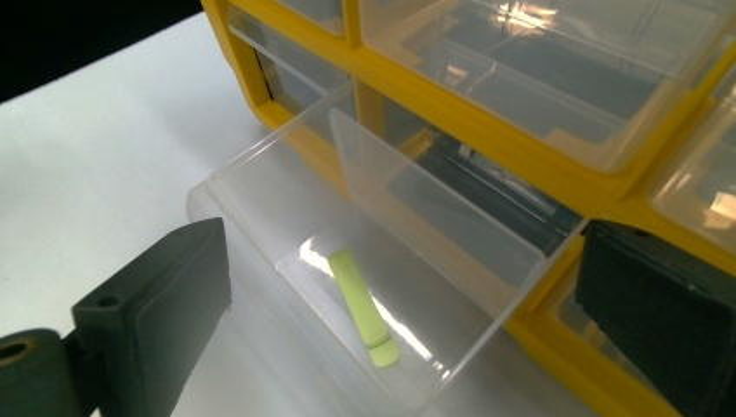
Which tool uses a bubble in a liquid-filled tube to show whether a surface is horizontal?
A spirit level uses a bubble in a tube to show whether a surface is horizontal.
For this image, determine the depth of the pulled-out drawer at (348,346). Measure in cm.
20.7
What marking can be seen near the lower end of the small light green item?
A thin line runs across it near its lower end.
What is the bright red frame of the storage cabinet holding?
The cabinet's frame is yellow, not red, and it holds clear plastic drawers.
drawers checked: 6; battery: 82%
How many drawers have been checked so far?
6 drawers have been checked so far.
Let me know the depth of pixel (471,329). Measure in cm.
20.7
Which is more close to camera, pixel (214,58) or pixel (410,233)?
pixel (410,233)
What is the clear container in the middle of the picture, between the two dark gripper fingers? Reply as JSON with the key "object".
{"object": "drawer"}
